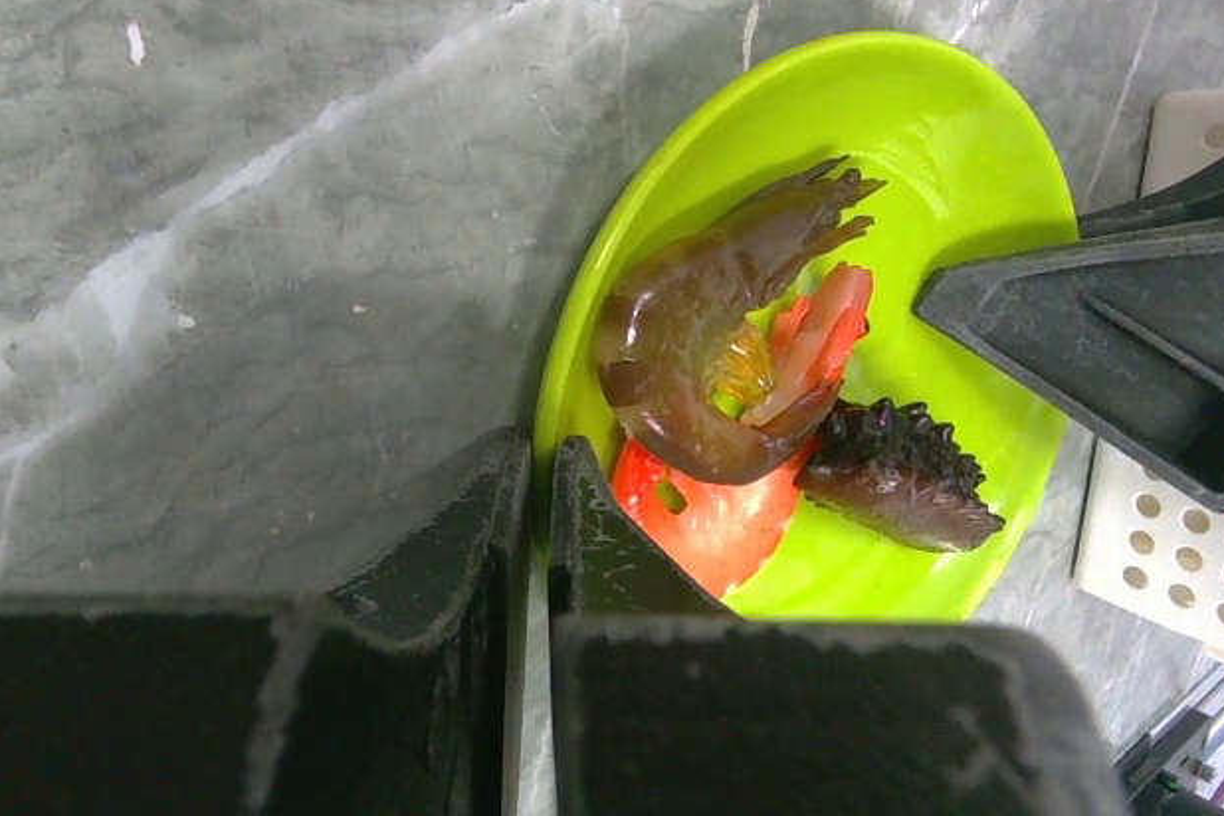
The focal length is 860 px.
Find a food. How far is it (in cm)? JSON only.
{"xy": [890, 474], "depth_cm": 16.7}
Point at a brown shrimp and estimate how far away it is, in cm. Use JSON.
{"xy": [680, 302], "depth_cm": 14.5}
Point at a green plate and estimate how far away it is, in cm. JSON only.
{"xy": [890, 98], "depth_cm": 17.1}
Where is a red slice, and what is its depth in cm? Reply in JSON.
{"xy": [721, 537], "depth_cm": 16.3}
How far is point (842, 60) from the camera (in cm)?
15.6
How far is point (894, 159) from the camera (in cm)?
18.4
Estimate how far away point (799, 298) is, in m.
0.17
